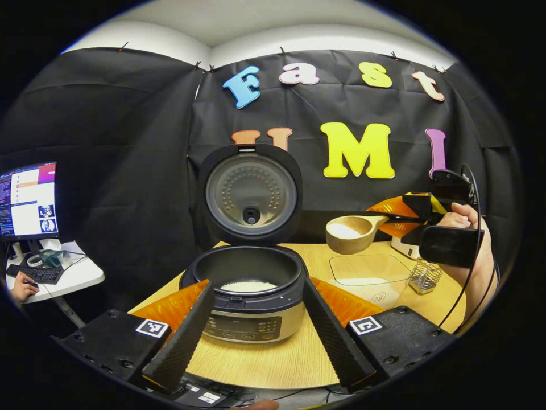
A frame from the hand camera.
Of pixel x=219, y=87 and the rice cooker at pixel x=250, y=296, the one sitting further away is pixel x=219, y=87.
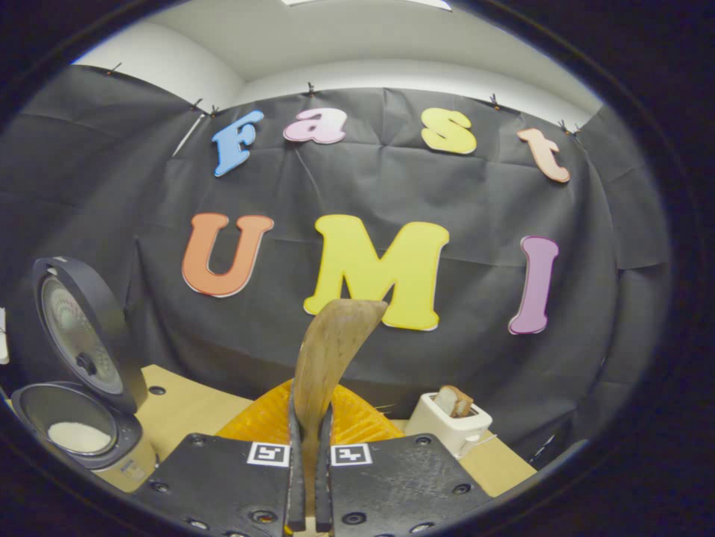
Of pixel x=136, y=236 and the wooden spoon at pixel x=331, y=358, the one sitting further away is pixel x=136, y=236.
